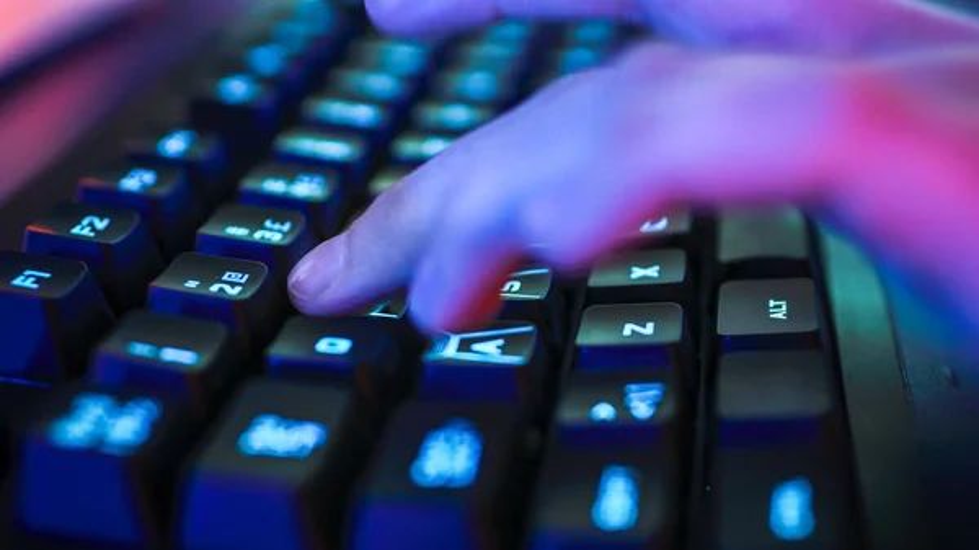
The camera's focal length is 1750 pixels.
| estimated depth of the keycap at 168,358 | 206 mm |
| depth to the number key at 221,294 | 217 mm |
| farther item, the spot at pixel 108,31 vs the spot at pixel 57,416 | The spot at pixel 108,31 |
